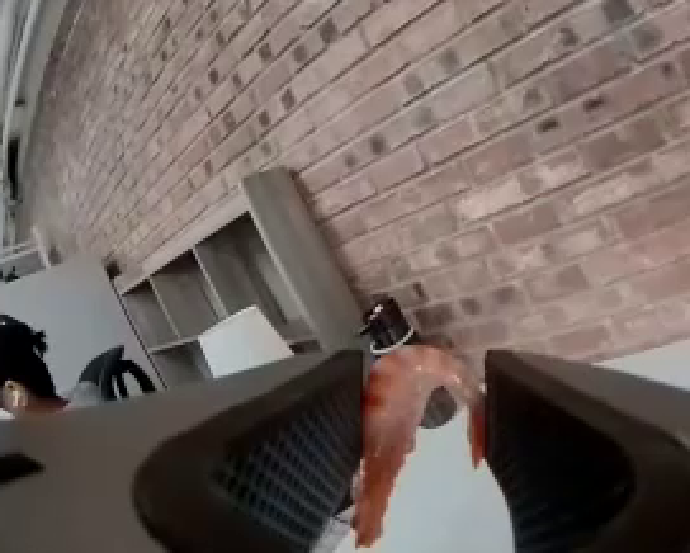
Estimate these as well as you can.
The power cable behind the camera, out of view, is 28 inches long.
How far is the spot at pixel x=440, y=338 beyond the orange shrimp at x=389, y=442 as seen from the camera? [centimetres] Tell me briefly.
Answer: by 66.0 centimetres
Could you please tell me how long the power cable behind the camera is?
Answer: The power cable is 28 inches long.
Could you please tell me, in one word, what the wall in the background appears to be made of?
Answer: Brick
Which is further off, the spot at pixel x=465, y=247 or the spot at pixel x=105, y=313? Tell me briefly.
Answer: The spot at pixel x=105, y=313.
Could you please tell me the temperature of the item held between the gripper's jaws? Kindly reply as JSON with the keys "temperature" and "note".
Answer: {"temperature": null, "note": "I'm sorry, but the temperature can't be told from the photo."}
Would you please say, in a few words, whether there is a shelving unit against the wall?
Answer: Yes, there is one.
